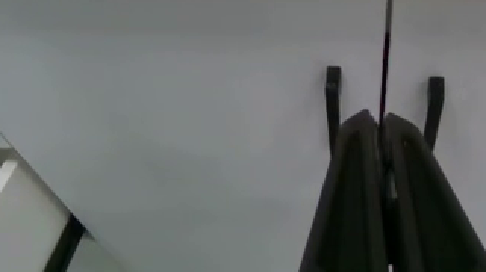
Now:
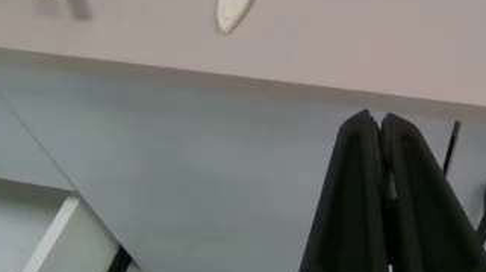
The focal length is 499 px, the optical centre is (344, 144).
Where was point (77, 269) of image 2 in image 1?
[23, 236]
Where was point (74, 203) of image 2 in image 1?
[13, 164]
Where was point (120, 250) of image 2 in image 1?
[71, 218]
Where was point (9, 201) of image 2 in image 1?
out of view
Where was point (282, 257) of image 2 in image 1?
[236, 198]
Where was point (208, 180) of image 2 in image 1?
[144, 108]
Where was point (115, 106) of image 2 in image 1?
[32, 23]
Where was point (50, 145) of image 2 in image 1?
out of view
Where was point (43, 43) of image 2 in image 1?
out of view
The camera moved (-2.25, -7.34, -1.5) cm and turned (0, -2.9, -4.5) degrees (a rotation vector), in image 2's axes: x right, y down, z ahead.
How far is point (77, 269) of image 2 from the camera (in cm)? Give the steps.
In image 1: (23, 236)
Lens distortion: small
Without the rotation = (23, 236) rotated by (0, 2.9, 4.5) degrees = (52, 209)
Disparity in y = 209 − 269 = -60 px
Pixels from centre = 209 − 144 = 65 px
Depth = (focal length × move down − pixels from centre × move ahead) ÷ disparity = (499 × (-7.34) − 65 × (-1.5)) ÷ (-60) = (-3662.66 − (-97.5)) ÷ (-60) = -3565.16 ÷ (-60) = 59.4 cm
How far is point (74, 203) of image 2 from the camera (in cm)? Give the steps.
In image 1: (13, 164)
Lens distortion: small
Without the rotation = (13, 164) rotated by (0, 2.9, 4.5) degrees = (48, 139)
Disparity in y = 139 − 203 = -64 px
Pixels from centre = 139 − 144 = -5 px
Depth = (focal length × move down − pixels from centre × move ahead) ÷ disparity = (499 × (-7.34) − (-5) × (-1.5)) ÷ (-64) = (-3662.66 − 7.5) ÷ (-64) = -3670.16 ÷ (-64) = 57.3 cm
